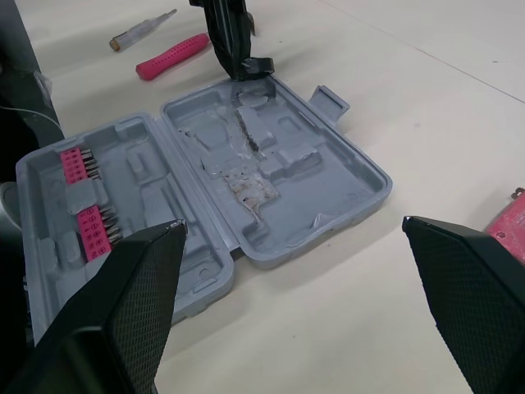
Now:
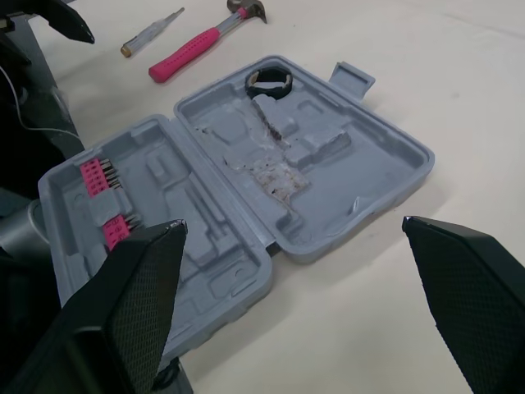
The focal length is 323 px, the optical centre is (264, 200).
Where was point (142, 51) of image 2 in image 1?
[131, 46]
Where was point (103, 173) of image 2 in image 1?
[83, 163]
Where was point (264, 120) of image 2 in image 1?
[244, 130]
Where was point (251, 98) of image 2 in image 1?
[235, 107]
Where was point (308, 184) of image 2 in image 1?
[278, 196]
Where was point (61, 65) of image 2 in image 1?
[51, 48]
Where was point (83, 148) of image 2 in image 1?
[63, 136]
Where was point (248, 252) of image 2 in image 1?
[213, 254]
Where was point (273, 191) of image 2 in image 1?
[244, 199]
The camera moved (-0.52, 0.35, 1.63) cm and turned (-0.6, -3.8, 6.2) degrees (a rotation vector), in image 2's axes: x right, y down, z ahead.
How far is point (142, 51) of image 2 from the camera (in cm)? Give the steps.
In image 1: (131, 46)
Lens distortion: small
Corrected for the turn = (131, 46) rotated by (0.6, 3.8, -6.2) degrees = (139, 60)
Shift in y = 60 - 51 = 9 px, too small to triangulate
Estimated depth: about 42.4 cm
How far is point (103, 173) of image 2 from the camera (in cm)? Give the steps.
In image 1: (83, 163)
Lens distortion: small
Corrected for the turn = (83, 163) rotated by (0.6, 3.8, -6.2) degrees = (107, 179)
Shift in y = 179 - 173 = 6 px, too small to triangulate
Estimated depth: about 26.5 cm
